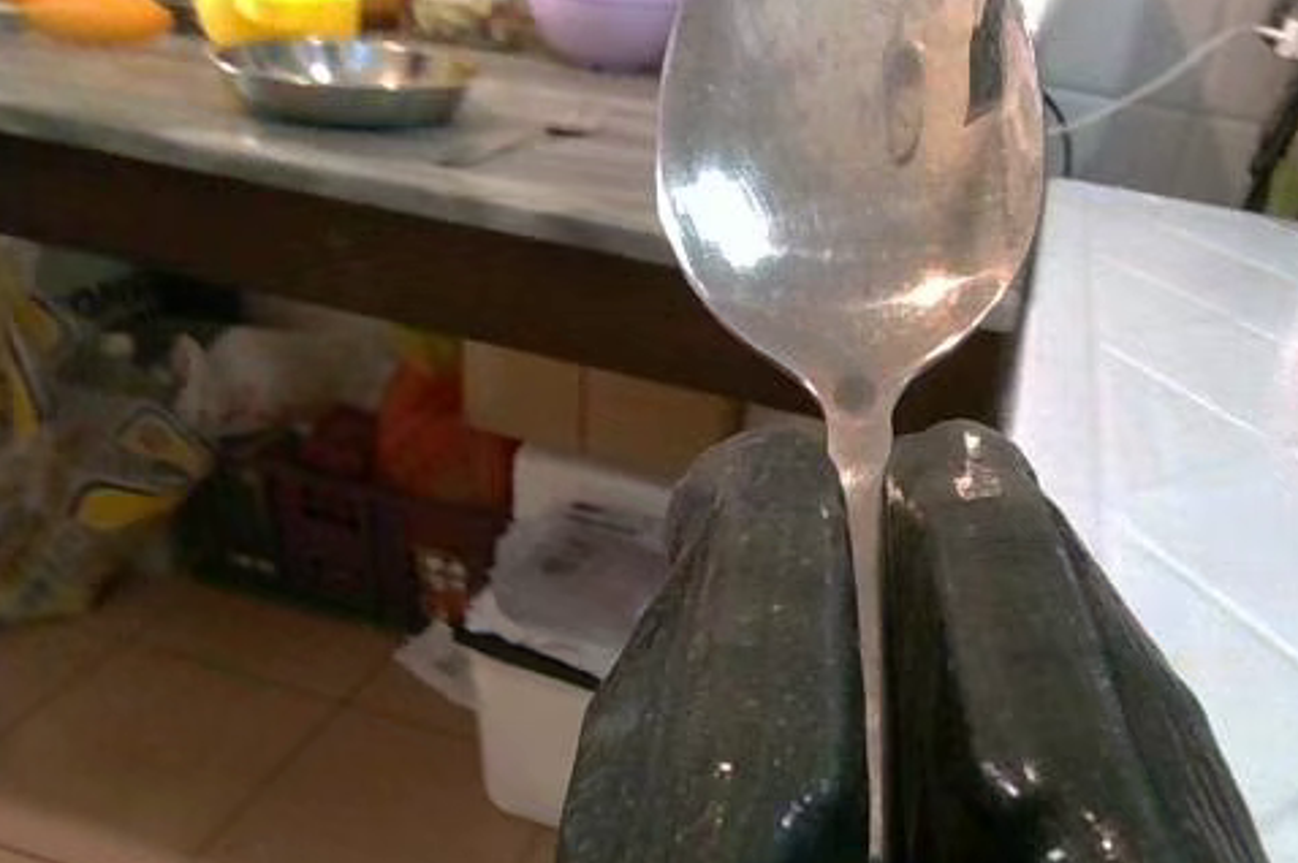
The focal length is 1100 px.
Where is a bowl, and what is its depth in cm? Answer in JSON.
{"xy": [365, 93], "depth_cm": 64.6}
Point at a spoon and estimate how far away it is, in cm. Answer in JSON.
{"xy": [854, 112], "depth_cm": 11.5}
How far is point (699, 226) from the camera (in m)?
0.12
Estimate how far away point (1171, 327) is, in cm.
53.2
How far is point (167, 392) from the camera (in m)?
1.28
